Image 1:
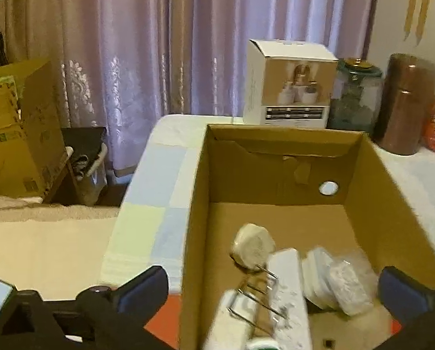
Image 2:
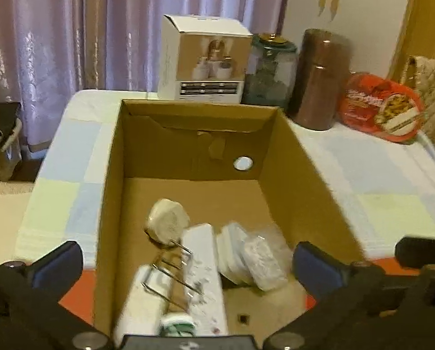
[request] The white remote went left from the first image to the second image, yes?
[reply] Yes.
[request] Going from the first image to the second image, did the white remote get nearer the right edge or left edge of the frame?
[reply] Left edge.
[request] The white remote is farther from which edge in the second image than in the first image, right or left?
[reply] Right.
